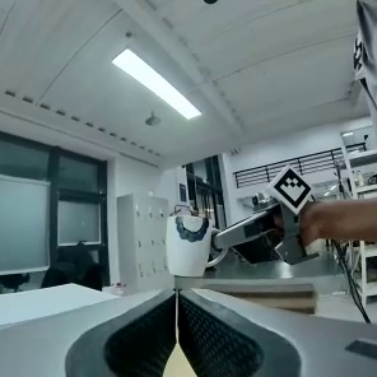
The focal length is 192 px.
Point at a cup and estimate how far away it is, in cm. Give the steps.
Position in the image: (190, 243)
Opposite edges: (194, 275), (197, 217)
Size in the image = √((197 − 194)² + (275 − 217)²) = 58 px
Actual size ≈ 9.4 cm
Distance from the camera = focal length × actual size / size in the image = 192 × 9.4 / 58 = 31.1 cm
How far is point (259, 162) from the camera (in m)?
6.481
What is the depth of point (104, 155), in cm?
326.3
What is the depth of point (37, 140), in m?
2.429
